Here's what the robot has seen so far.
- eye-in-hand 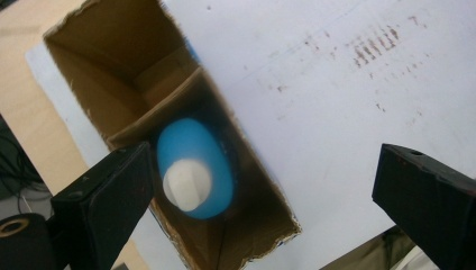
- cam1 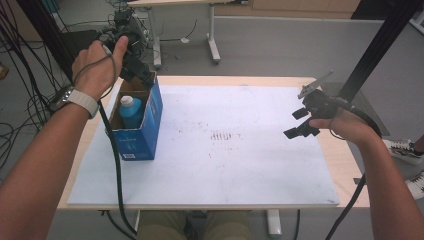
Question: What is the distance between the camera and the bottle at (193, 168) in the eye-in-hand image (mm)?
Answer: 157

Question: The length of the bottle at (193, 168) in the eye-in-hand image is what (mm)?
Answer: 81

